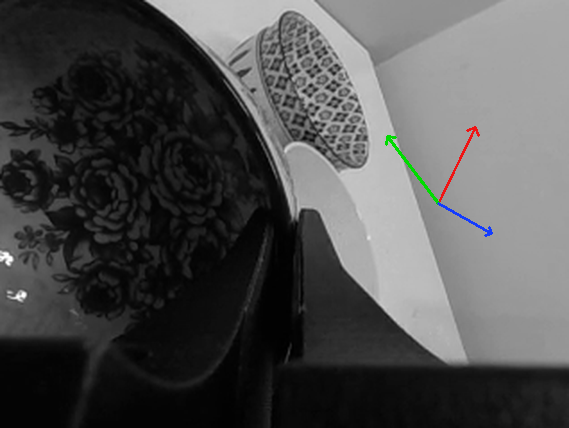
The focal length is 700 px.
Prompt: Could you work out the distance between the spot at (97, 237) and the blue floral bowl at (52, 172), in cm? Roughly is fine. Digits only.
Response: 2

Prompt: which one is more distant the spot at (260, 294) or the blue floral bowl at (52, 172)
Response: blue floral bowl at (52, 172)

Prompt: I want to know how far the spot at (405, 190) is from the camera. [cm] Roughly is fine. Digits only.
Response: 80

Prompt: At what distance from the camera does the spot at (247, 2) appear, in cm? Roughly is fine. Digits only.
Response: 60

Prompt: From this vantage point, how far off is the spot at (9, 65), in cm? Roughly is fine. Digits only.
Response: 16

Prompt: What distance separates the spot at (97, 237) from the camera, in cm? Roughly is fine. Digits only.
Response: 18

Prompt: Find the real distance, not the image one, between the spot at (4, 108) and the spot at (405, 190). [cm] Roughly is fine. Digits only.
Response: 66

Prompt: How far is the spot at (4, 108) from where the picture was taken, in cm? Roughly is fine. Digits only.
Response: 17

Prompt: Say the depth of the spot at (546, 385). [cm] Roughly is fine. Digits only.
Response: 3

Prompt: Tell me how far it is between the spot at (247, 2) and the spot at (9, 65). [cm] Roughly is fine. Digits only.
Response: 46

